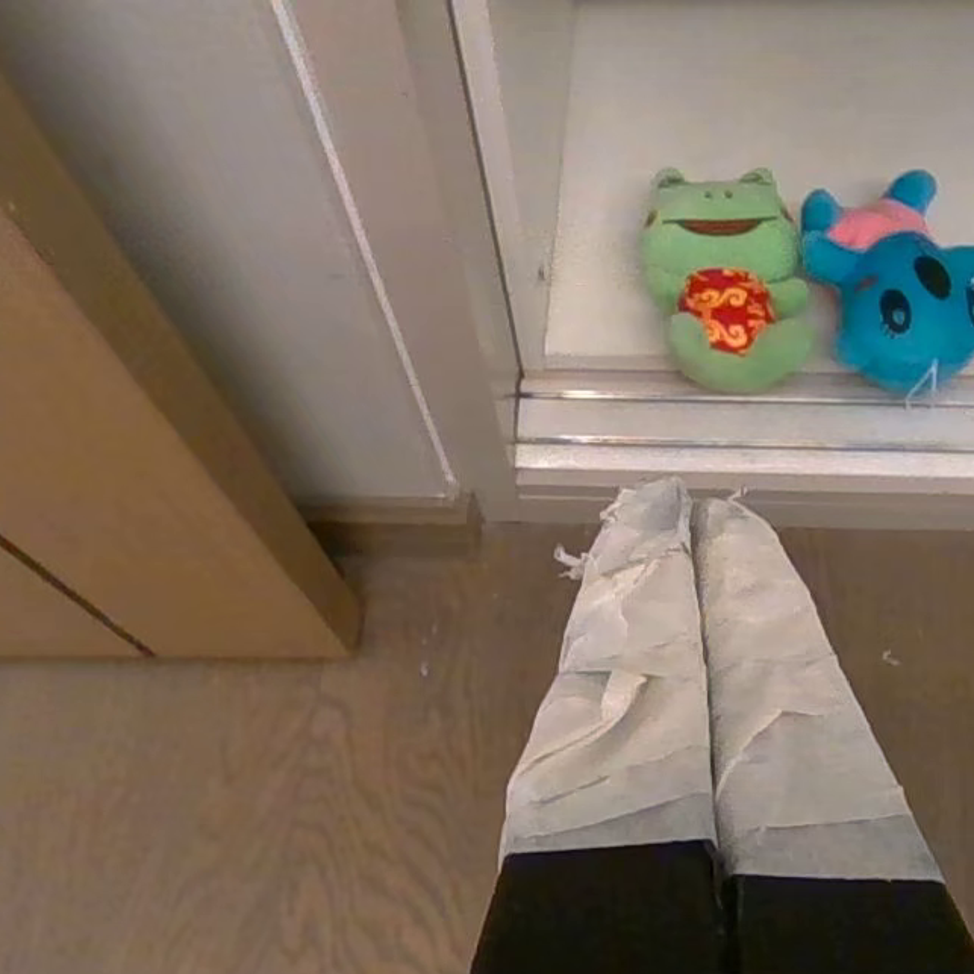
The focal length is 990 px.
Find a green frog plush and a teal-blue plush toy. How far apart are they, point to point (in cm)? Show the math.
Green frog plush: at (718, 232), depth ≈ 73.6 cm
Teal-blue plush toy: at (921, 323), depth ≈ 68.7 cm
Offset in the image plane ≈ 15.7 cm
Depth offset = 73.6 - 68.7 = 4.9 cm
Distance = √(offset in the image plane² + depth offset²) = √(15.7² + 4.9²) = 16.4 cm
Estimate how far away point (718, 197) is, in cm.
74.9
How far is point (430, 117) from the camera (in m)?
0.467
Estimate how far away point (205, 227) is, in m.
0.496
